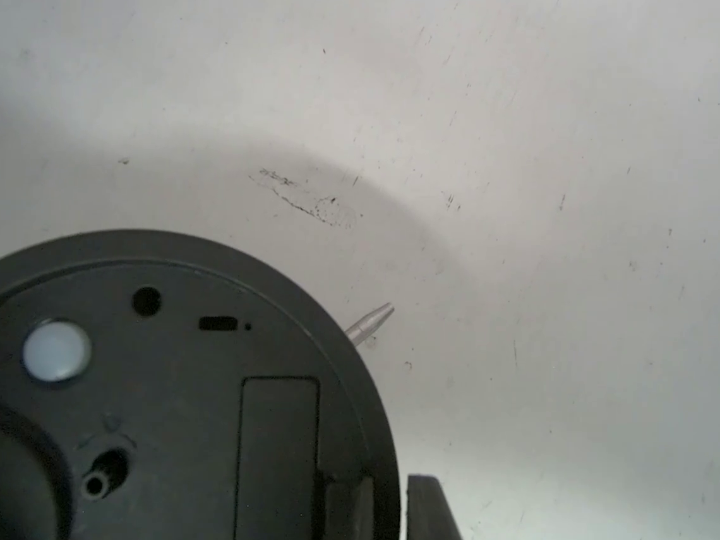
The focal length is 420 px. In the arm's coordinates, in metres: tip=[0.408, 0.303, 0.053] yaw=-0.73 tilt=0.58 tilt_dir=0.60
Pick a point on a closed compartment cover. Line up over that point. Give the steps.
Closed compartment cover: pixel (280, 480)
Spot straight below the gripper: (329, 424)
Offset right in the picture ≈ -0.016 m
Offset up in the picture ≈ 0.001 m
Picture right, in the arm's axes = (cos(yaw), sin(yaw)) = (cos(-0.73), sin(-0.73)) = (0.745, -0.667)
Picture up, in the arm's axes = (-sin(yaw), cos(yaw)) = (0.667, 0.745)
Move = offset right × picture right + offset up × picture up = -0.016 × (0.745, -0.667) + 0.001 × (0.667, 0.745) = (-0.011, 0.011) m
Target = tip + move = (0.408, 0.303) + (-0.011, 0.011) = (0.397, 0.314) m
Distance to move = √((-0.011)² + 0.011²) = 0.016 m
Lined up before the move (within 0.02 m)? 0.016 < 0.02, so yes
